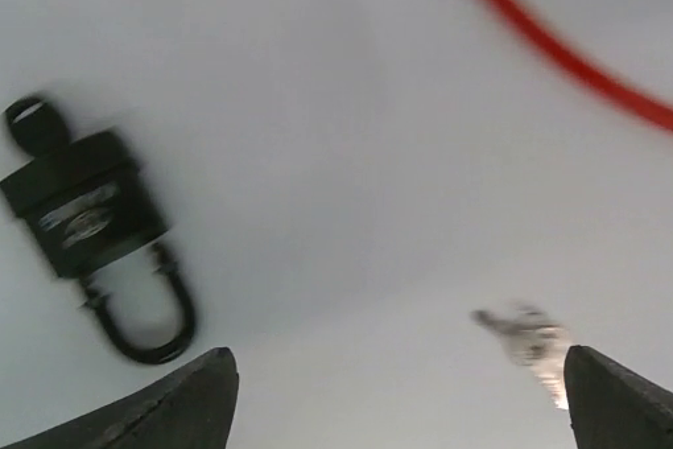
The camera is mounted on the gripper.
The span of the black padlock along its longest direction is 5.1 inches.
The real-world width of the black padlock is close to 2.0 inches.
